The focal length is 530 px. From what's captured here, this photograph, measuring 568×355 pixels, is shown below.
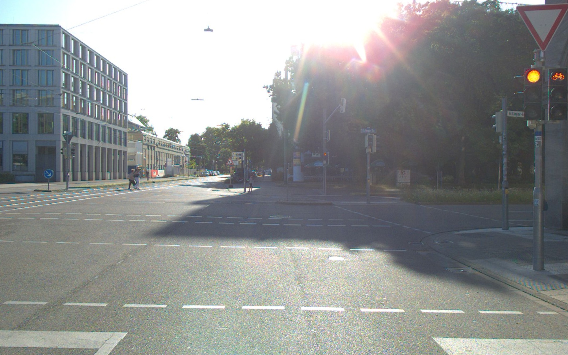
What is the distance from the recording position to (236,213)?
64.7 feet

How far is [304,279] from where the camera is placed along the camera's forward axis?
8.24 metres

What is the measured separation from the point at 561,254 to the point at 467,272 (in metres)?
2.37

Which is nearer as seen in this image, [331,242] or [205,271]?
[205,271]

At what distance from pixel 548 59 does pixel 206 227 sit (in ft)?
34.4

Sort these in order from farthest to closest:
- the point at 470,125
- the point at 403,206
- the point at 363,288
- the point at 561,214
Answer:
1. the point at 470,125
2. the point at 403,206
3. the point at 561,214
4. the point at 363,288

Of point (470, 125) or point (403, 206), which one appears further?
point (470, 125)

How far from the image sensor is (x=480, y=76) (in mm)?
43234

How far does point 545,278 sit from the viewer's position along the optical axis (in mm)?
8035

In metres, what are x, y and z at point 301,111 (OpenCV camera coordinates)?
(1.58, -5.51, 46.30)

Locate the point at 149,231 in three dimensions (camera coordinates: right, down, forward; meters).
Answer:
(-3.45, 1.33, 13.60)

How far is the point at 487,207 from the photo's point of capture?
22487mm

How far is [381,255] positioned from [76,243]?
6409mm

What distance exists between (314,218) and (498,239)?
7.18 metres

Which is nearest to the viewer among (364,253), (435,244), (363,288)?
(363,288)

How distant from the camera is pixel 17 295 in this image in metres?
6.61

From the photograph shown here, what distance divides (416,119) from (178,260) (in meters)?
35.8

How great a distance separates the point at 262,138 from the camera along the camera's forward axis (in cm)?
7609

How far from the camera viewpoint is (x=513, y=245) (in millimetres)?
11337

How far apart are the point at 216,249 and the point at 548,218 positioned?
937 cm

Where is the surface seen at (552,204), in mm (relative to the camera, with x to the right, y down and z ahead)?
(7304, 707, 14344)

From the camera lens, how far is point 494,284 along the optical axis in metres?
7.89

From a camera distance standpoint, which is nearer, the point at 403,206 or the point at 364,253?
the point at 364,253
